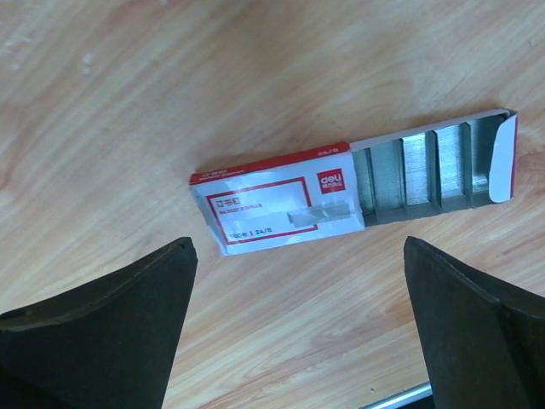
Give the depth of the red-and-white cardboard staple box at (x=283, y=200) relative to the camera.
The camera is 0.154 m from the red-and-white cardboard staple box at (x=283, y=200).
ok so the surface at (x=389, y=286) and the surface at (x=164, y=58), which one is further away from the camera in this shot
The surface at (x=389, y=286) lies farther out.
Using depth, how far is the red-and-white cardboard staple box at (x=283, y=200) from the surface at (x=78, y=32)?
That's roughly 0.098 m.
